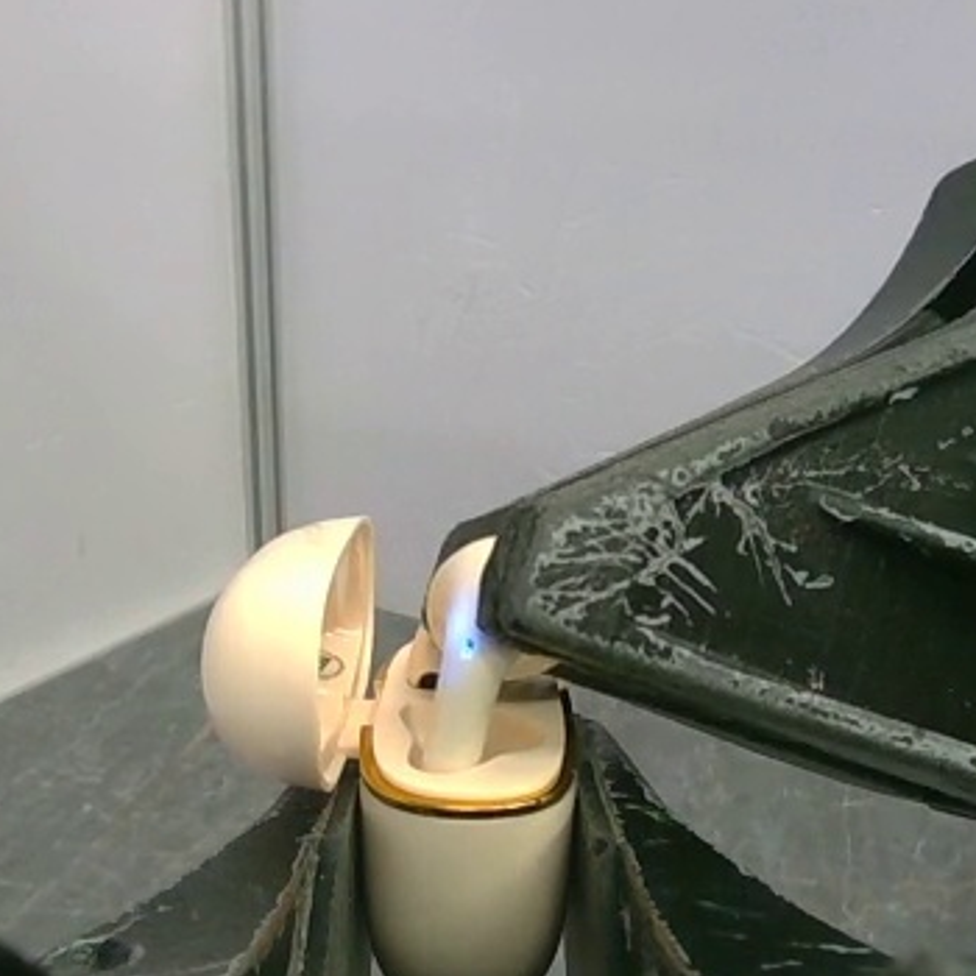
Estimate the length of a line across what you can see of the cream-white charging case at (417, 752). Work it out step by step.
True span ≈ 5.2 cm
Edge pixels: (271, 541), (554, 949)
Apparent span = √((554 - 271)² + (949 - 541)²) = 497 px
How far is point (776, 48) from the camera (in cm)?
73.7
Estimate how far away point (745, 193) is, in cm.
77.7
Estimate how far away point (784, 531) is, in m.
0.11
